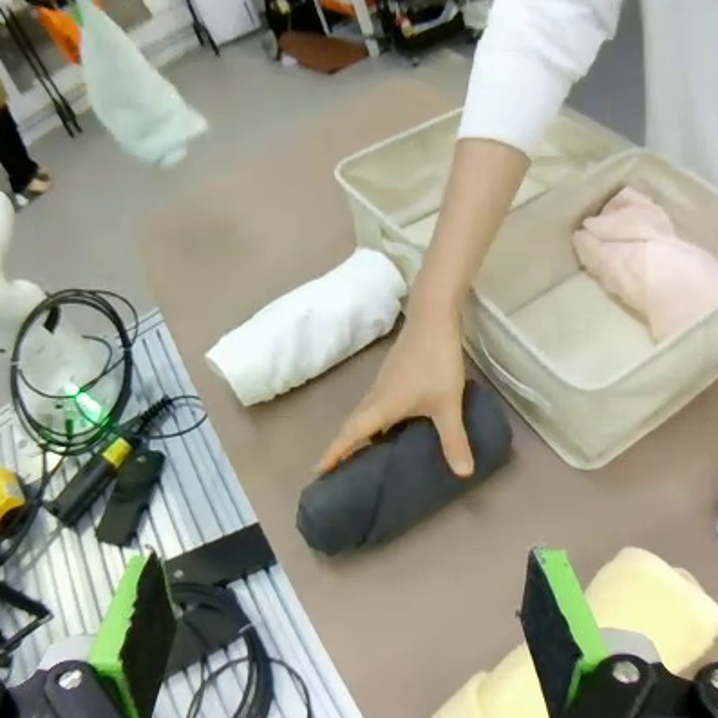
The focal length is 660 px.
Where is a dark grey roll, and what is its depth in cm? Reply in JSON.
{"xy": [398, 480], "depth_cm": 56.5}
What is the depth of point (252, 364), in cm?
68.6
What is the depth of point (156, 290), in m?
0.95
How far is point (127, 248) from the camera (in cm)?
272.2
